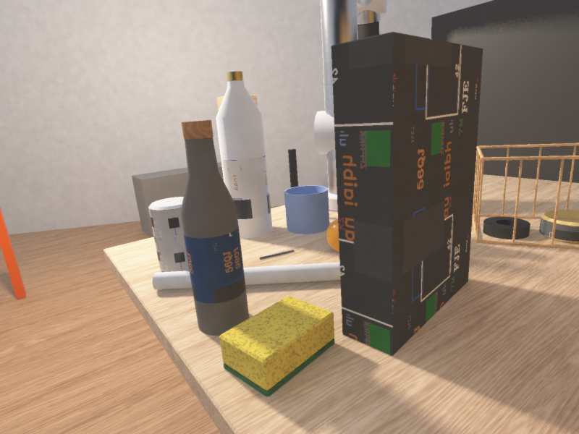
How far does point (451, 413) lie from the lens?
286 mm

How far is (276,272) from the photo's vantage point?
1.682 ft

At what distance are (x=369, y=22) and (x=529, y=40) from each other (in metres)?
0.44

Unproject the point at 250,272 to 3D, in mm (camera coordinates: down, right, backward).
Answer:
(77, -54, -515)

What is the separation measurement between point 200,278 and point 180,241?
0.629 feet

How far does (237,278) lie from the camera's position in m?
0.41

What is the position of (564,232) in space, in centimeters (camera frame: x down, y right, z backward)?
(2.5, 43.4, -58.5)

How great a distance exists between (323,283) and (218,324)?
0.553 feet

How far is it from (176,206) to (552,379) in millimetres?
488

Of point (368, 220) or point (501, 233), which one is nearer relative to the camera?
point (368, 220)

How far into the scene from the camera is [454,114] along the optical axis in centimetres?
38.0

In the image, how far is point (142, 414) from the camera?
1.13m

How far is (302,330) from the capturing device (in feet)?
1.13

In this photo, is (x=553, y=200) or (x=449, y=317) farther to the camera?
(x=553, y=200)

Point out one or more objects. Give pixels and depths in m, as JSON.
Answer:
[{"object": "sponge", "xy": [277, 343], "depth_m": 0.327}, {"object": "bottle", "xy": [211, 236], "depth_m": 0.380}]

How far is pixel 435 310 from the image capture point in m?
0.42

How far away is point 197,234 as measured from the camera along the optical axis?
380 mm

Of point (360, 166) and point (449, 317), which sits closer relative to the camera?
point (360, 166)
